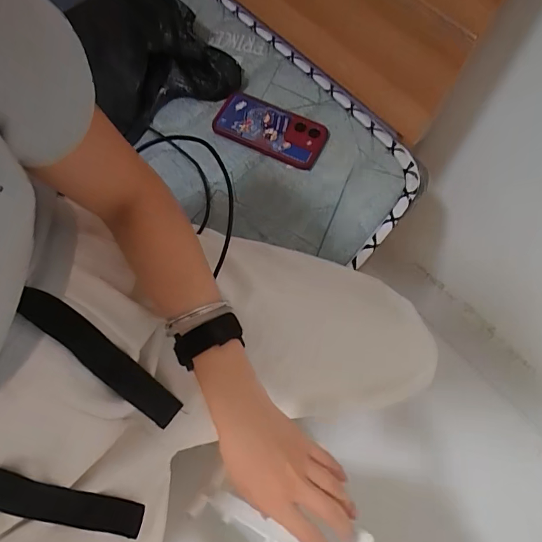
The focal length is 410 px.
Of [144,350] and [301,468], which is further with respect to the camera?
[144,350]

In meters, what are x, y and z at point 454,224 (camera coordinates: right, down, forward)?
(0.393, -0.099, 0.863)

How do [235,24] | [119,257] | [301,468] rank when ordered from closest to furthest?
[301,468] → [119,257] → [235,24]

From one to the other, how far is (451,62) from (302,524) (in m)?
0.699

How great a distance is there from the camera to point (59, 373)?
0.341 m

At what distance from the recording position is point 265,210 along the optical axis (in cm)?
56.7

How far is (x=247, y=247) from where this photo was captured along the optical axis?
0.522 m

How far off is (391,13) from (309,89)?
0.174m

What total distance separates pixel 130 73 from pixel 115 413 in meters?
0.507

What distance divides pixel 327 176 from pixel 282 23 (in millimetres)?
293

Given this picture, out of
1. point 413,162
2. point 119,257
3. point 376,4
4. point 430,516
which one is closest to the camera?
point 119,257

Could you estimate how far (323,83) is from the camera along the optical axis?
2.074ft

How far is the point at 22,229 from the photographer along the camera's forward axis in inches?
10.02

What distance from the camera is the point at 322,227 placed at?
1.841ft

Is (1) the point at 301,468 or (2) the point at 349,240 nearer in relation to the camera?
(1) the point at 301,468

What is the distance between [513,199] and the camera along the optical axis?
801mm

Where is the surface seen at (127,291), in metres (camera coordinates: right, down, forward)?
(-0.137, 0.019, 0.389)

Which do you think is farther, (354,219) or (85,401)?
(354,219)

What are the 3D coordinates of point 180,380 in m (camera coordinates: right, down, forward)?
(-0.097, 0.117, 0.440)

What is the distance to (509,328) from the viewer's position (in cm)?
90.7

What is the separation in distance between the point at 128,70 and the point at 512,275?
0.857 metres

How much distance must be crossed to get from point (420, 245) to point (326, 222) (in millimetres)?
439

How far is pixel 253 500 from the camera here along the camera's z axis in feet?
1.128
